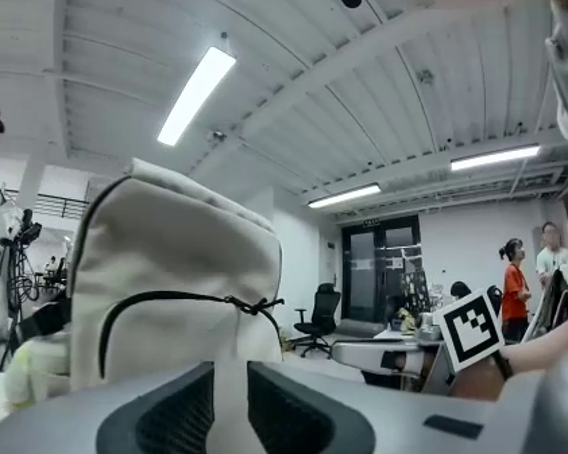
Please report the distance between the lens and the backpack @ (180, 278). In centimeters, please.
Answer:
21.5 cm
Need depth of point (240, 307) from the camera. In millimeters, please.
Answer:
244 mm
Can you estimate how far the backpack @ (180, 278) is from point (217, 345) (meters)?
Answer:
0.093 m
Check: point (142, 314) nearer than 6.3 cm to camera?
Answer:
Nope
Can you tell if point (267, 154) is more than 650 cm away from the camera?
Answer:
Nope
